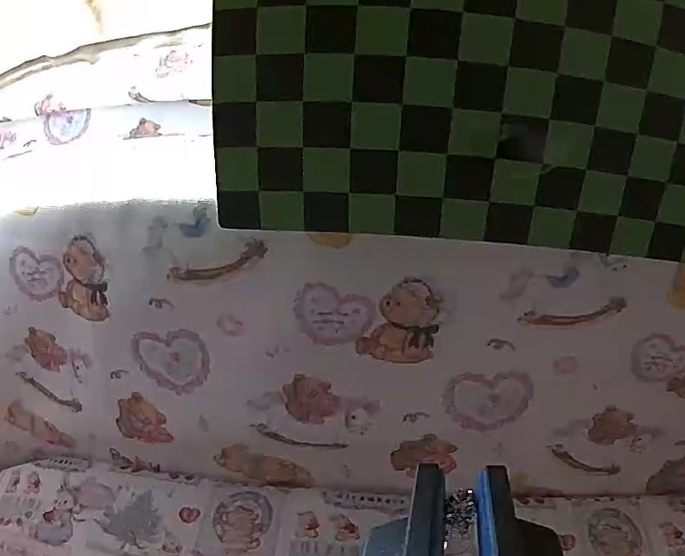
true distance the green checkered box at (x=509, y=69) to point (x=254, y=480): 207mm.
depth at point (x=254, y=480): 240mm.
nearer of point (x=211, y=489) and point (x=106, y=246): Point (x=106, y=246).
depth at the green checkered box at (x=509, y=69): 126mm.
range to point (x=265, y=108): 140mm.
viewer distance to point (x=586, y=199): 141mm.
